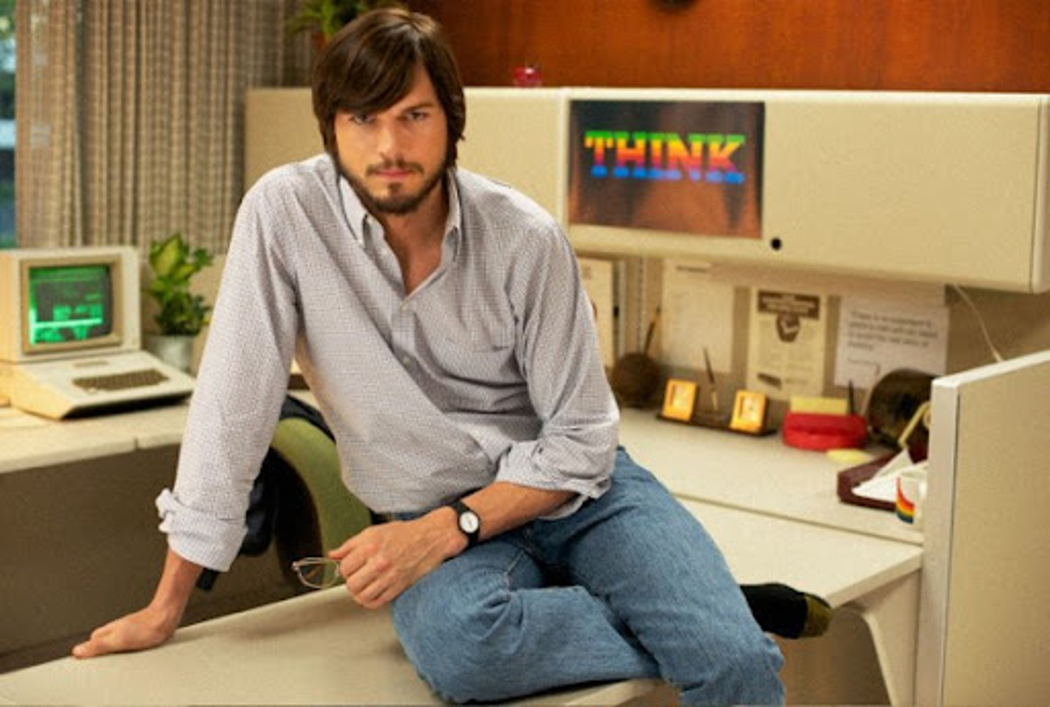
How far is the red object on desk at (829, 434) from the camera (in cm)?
329.3
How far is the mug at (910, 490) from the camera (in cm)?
271.4
